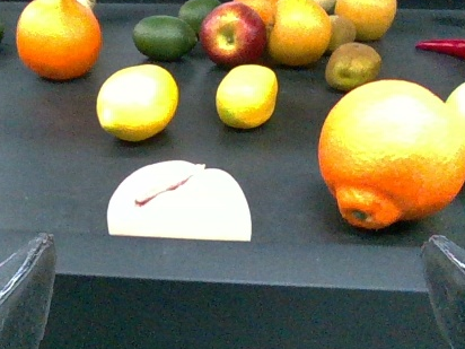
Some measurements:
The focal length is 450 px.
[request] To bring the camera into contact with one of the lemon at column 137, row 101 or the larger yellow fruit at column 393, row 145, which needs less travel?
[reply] the larger yellow fruit
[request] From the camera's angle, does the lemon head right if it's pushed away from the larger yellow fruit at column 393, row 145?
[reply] no
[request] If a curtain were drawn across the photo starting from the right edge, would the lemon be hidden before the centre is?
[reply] no
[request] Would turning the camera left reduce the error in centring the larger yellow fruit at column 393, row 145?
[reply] no
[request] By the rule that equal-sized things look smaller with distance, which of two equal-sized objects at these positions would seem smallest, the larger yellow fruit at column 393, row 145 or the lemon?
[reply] the lemon
